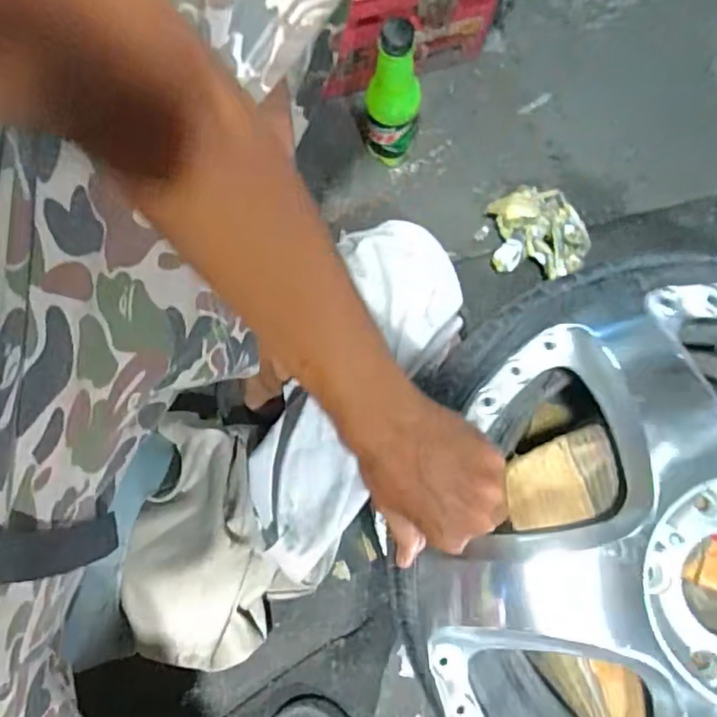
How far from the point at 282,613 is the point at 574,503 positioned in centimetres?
34.2

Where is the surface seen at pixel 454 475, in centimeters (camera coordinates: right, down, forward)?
(5.9, 7.1, 37.2)

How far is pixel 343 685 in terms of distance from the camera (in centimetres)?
61.6

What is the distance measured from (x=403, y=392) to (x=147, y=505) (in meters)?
0.34

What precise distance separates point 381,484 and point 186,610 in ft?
0.82

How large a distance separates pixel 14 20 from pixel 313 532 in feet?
1.45

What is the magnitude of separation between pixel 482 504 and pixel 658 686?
159 millimetres

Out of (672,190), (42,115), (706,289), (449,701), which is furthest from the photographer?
(672,190)

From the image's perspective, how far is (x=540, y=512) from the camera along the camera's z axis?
0.46 meters

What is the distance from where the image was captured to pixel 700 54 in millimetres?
744

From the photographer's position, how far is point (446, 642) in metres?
0.42

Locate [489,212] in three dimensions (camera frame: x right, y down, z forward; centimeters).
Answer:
(14.4, -16.0, 67.1)

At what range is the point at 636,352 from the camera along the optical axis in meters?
0.52

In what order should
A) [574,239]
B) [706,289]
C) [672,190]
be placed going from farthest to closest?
[672,190] > [574,239] > [706,289]

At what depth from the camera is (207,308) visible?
362 millimetres

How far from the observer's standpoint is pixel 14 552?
0.27 meters

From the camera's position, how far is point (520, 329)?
533 millimetres

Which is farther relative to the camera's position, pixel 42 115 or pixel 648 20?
pixel 648 20

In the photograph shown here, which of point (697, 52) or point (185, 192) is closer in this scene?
point (185, 192)

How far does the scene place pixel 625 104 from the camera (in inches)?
28.97

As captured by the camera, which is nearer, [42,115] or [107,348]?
[42,115]

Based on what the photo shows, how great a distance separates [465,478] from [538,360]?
151mm

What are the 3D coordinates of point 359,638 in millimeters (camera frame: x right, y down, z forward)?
(1, 288, 623)
